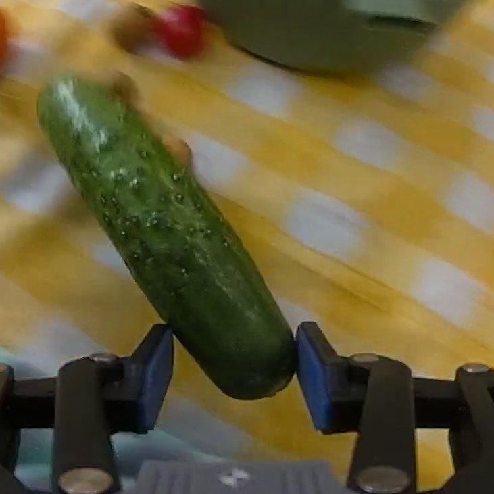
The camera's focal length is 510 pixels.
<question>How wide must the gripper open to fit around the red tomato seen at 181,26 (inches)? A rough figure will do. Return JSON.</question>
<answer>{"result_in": 1}</answer>
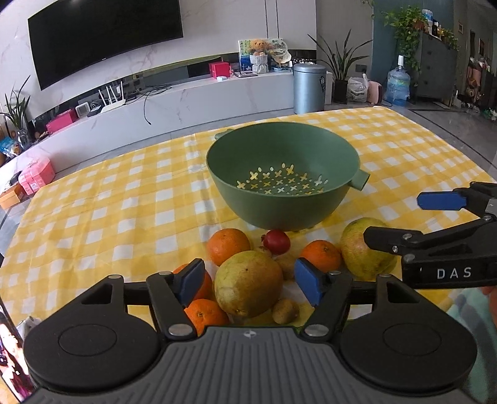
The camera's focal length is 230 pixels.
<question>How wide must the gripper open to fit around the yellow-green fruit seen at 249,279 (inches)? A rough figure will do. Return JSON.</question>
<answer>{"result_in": 2}</answer>
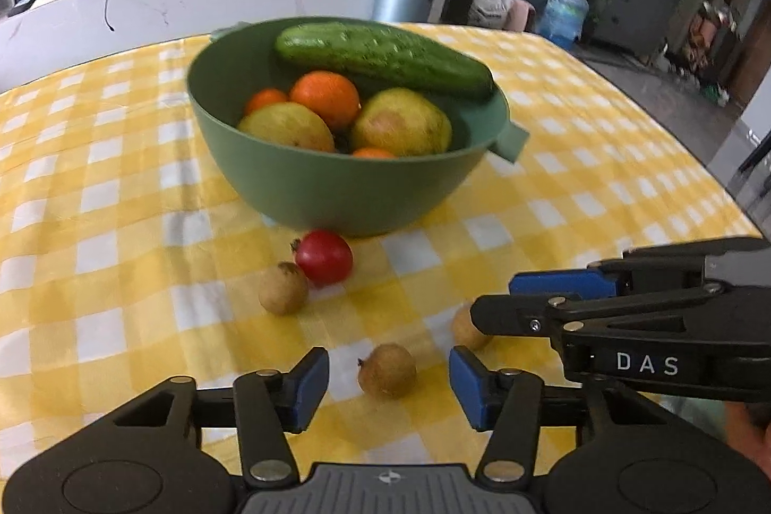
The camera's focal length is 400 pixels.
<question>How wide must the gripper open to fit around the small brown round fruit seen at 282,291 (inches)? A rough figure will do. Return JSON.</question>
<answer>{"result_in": 1}</answer>
